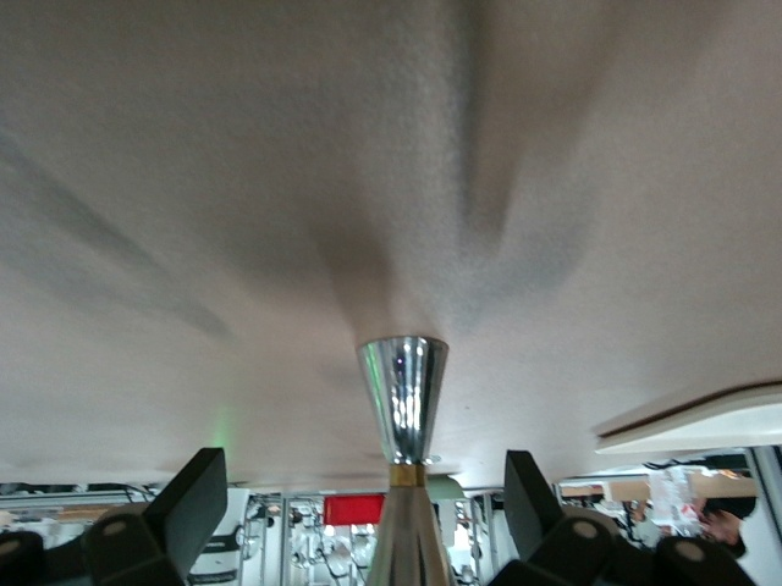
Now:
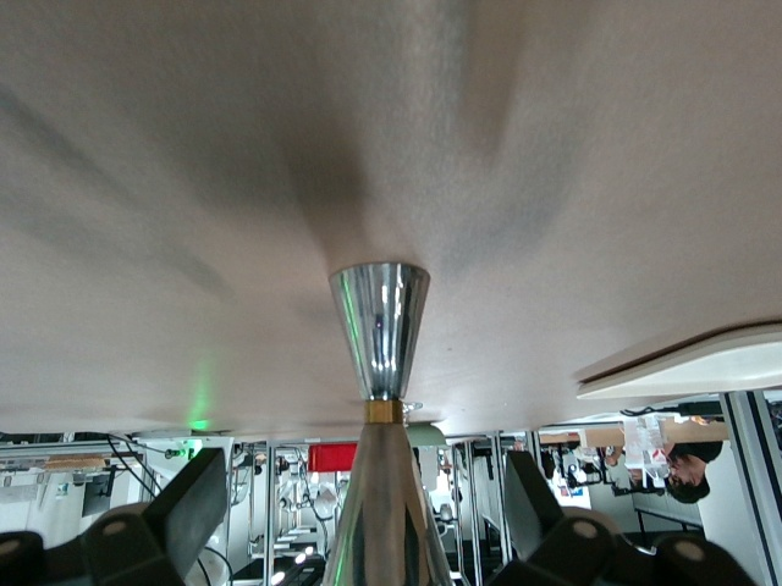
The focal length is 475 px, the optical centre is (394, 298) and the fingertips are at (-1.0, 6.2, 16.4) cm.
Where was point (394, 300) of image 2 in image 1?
[416, 371]
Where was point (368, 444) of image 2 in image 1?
[394, 507]
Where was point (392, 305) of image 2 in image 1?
[415, 375]
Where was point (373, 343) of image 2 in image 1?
[397, 410]
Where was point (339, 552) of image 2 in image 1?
out of view
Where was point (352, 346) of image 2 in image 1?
[377, 412]
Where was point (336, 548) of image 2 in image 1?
out of view
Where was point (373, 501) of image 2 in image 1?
[398, 563]
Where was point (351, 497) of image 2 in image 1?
[377, 559]
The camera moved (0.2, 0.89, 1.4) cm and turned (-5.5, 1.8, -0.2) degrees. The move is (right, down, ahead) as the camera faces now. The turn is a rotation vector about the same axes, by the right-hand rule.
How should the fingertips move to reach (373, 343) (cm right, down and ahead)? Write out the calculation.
In image 1: (397, 410)
Lens distortion: small
With the camera's turn undone = (397, 410) rotated by (5.5, -1.8, 0.2) degrees = (382, 363)
Parallax in y = 363 - 343 = 20 px
Pixels from centre = 363 - 298 = 65 px
Depth = (focal length * move down - pixels from centre * move ahead) / parallax = (475 * 0.89 - 65 * 1.4) / 20 = (422.75 - 91) / 20 = 331.75 / 20 = 16.6 cm
Right of the camera = (x - centre x) * depth / focal length = (373 - 394) * 16.6 / 475 = -0.7 cm
Down from the camera = (y - centre y) * depth / focal length = (343 - 298) * 16.6 / 475 = 1.6 cm
Offset = (right, down, depth) - fingertips = (-0.7, 1.6, 16.6) - (-1.0, 6.2, 16.4) = (0.3, -4.6, 0.2) cm
Between the fingers? no
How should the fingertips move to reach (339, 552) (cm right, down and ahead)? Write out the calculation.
In image 1: out of view, so can't triangulate
Estimated depth: about 14.7 cm
Right of the camera = (x - centre x) * depth / focal length = (339 - 394) * 14.7 / 475 = -1.7 cm
Down from the camera = (y - centre y) * depth / focal length = (552 - 298) * 14.7 / 475 = 7.9 cm
Offset = (right, down, depth) - fingertips = (-1.7, 7.9, 14.7) - (-1.0, 6.2, 16.4) = (-0.7, 1.7, -1.7) cm
Between the fingers? maybe
